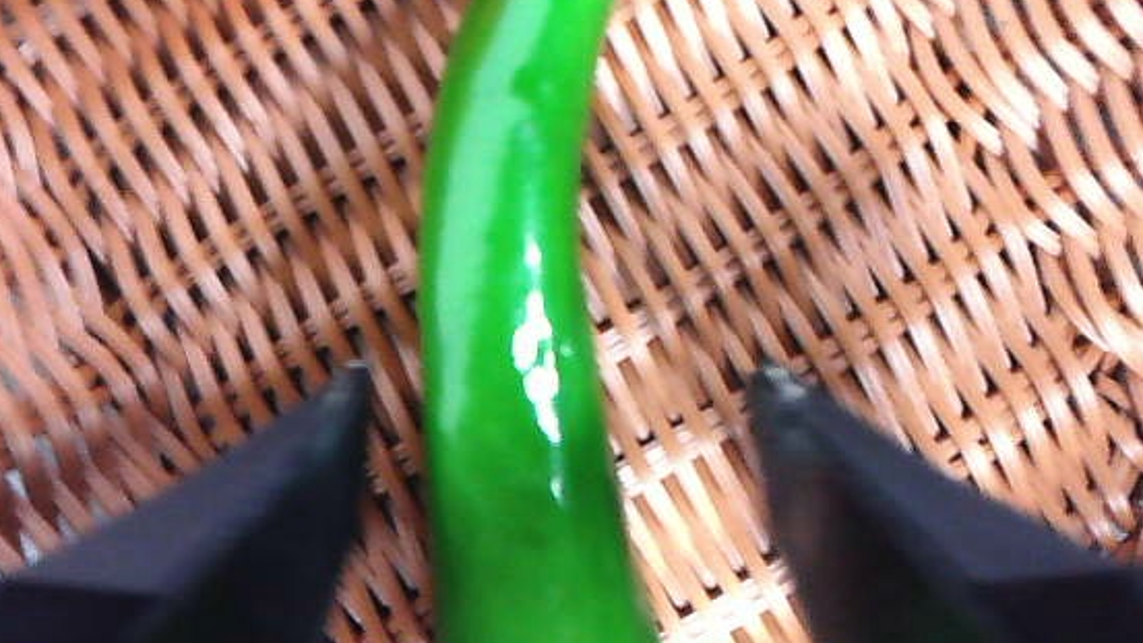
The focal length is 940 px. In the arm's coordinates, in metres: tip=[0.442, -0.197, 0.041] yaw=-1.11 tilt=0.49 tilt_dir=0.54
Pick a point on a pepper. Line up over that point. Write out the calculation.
Pepper: at (517, 329)
Going straight down, the gripper lands at: (562, 393)
Gap right in the picture: about -0.005 m
Gap up in the picture: about 0.009 m
Picture right, in the arm's axes = (cos(yaw), sin(yaw)) = (cos(-1.11), sin(-1.11)) = (0.445, -0.896)
Picture up, in the arm's axes = (-sin(yaw), cos(yaw)) = (0.896, 0.445)
Move = gap right * picture right + gap up * picture up = -0.005 * (0.445, -0.896) + 0.009 * (0.896, 0.445) = (0.006, 0.008) m
Goal = tip + move = (0.442, -0.197) + (0.006, 0.008) = (0.448, -0.189) m
Distance to move = sqrt(0.006^2 + 0.008^2) = 0.010 m
Lined up to begin with (within 0.02 m)? 0.010 < 0.02, so yes
